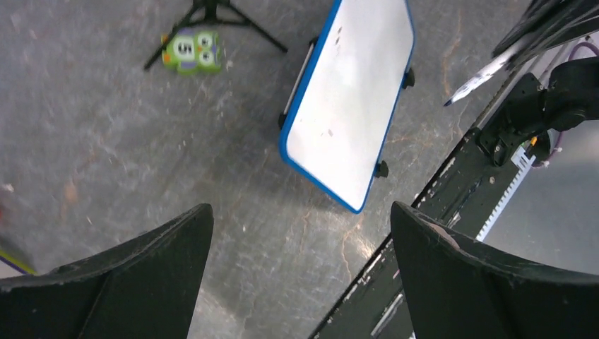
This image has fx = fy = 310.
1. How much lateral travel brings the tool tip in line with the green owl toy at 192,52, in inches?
I'd say 5.4 inches to the left.
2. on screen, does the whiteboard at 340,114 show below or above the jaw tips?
In the 2D image, the whiteboard at 340,114 is above the jaw tips.
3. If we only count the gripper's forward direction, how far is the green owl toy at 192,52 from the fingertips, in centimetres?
Estimated 27.8 centimetres.
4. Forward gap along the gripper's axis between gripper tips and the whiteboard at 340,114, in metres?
0.169 metres in the pointing direction.
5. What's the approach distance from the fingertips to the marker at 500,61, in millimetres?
Around 133 millimetres to go.
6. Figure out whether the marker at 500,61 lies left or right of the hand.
It's right for the marker at 500,61.
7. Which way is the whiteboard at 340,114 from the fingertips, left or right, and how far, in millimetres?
41 millimetres to the right.
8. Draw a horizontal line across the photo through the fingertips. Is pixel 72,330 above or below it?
In the photo, pixel 72,330 is below the fingertips.
